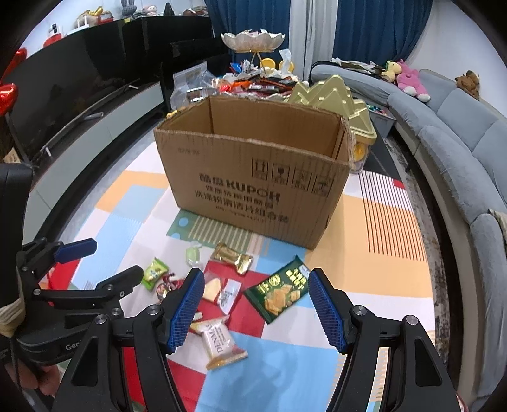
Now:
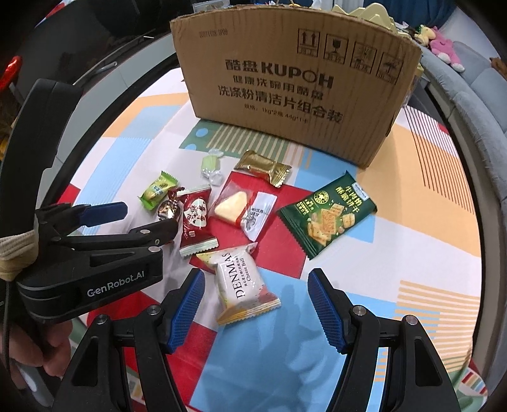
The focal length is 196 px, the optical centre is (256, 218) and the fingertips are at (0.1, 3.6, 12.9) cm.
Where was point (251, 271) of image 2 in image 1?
[226, 335]
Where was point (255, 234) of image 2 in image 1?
[227, 309]
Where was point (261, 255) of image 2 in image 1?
[232, 323]
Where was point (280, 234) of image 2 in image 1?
[245, 307]
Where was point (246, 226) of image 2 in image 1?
[221, 304]
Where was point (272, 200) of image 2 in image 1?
[238, 285]
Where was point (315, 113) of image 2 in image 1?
[269, 216]
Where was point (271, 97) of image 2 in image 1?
[235, 203]
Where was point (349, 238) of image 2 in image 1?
[296, 307]
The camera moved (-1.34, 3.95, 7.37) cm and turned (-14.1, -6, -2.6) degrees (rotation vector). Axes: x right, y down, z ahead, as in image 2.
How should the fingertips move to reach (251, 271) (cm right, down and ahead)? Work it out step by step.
Match in image 1: (226, 335)
Lens distortion: too large to triangulate
Estimated depth ≈ 13.5 cm
Right of the camera = (x - centre x) · depth / focal length = (251 - 256) · 13.5 / 196 = -0.3 cm
Down from the camera = (y - centre y) · depth / focal length = (271 - 218) · 13.5 / 196 = 3.7 cm
From the fingertips = (right, down, depth) - fingertips = (-0.3, 3.7, 13.5) - (0.1, 3.6, 12.9) = (-0.4, 0.1, 0.6) cm
Would the fingertips close on that exact spot? maybe
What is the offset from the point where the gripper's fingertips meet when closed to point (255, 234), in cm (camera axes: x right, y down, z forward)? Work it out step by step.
Match in image 1: (227, 309)
Lens distortion: too large to triangulate
Estimated depth ≈ 16.4 cm
Right of the camera = (x - centre x) · depth / focal length = (255 - 256) · 16.4 / 196 = -0.1 cm
Down from the camera = (y - centre y) · depth / focal length = (234 - 218) · 16.4 / 196 = 1.3 cm
From the fingertips = (right, down, depth) - fingertips = (-0.1, 1.3, 16.4) - (0.1, 3.6, 12.9) = (-0.2, -2.3, 3.5) cm
Would the fingertips close on that exact spot? no
